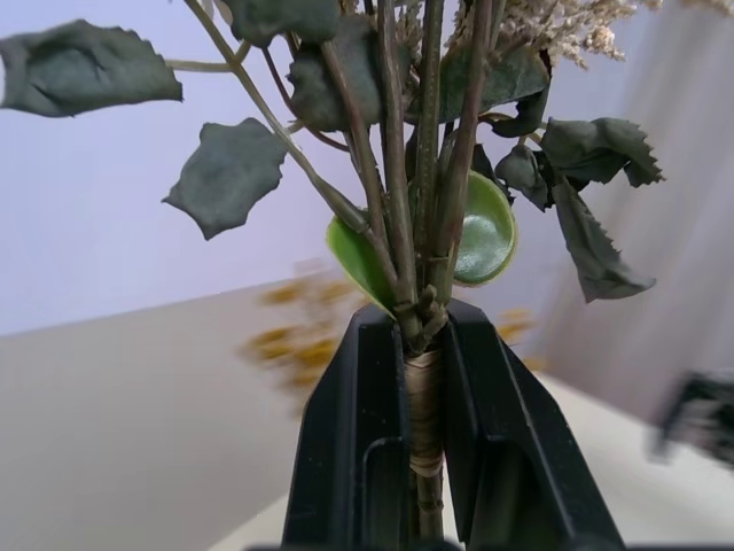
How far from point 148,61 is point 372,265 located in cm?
6.1

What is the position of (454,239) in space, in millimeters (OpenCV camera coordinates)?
(16, -7, 82)

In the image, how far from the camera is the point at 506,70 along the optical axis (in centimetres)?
9.1

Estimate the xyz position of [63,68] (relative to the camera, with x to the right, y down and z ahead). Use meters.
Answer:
(-0.059, -0.041, 0.086)

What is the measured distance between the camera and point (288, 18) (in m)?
0.073

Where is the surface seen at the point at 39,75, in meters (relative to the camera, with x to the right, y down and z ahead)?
(-0.063, -0.039, 0.085)

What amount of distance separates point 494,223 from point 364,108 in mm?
37

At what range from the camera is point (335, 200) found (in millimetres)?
84

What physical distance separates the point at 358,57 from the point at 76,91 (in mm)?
57

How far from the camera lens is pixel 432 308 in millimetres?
81

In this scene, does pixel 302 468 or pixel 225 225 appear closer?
pixel 302 468

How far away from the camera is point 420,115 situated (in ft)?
0.268

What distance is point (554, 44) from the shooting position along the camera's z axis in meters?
0.092

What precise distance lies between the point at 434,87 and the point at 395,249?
0.030 meters

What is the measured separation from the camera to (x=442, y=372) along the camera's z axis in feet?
0.271

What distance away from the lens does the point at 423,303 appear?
0.266 feet

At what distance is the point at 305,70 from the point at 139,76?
3.6 centimetres

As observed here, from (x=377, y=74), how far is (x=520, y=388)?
0.059 meters

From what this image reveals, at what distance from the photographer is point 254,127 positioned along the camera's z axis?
3.43 inches

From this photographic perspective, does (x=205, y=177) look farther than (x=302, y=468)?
Yes
